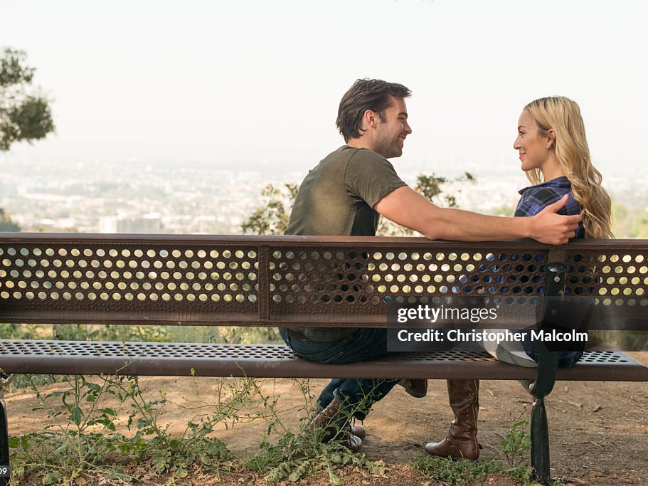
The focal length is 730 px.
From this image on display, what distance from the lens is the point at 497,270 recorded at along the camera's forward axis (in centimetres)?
265

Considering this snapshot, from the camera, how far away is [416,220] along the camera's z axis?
2553mm

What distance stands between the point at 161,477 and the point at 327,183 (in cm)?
132

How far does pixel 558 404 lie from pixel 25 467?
9.48ft

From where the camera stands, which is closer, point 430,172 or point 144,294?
point 144,294

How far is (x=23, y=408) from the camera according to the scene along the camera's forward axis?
3943 mm

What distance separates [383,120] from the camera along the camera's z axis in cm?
308

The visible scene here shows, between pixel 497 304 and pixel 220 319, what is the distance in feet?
3.35

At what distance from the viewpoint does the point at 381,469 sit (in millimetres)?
2889

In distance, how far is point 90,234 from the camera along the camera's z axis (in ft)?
8.15

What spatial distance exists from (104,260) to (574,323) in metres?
1.71

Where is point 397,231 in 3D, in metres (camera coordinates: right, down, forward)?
(0.80, -0.12, 7.88)

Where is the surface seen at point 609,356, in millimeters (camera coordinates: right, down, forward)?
(1125, 445, 2884)

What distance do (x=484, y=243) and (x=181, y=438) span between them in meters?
1.62

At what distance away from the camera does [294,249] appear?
257cm

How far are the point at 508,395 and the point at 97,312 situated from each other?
8.77 feet

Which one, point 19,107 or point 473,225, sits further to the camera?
point 19,107

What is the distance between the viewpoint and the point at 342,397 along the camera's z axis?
3.01m

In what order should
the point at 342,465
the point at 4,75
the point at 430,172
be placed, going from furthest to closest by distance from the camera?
the point at 4,75 > the point at 430,172 > the point at 342,465

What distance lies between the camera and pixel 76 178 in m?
45.7

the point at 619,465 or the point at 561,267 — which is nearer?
the point at 561,267

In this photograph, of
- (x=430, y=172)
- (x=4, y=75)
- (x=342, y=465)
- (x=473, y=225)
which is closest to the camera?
(x=473, y=225)

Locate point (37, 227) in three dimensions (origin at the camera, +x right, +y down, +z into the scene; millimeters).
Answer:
(-9308, -508, 23584)
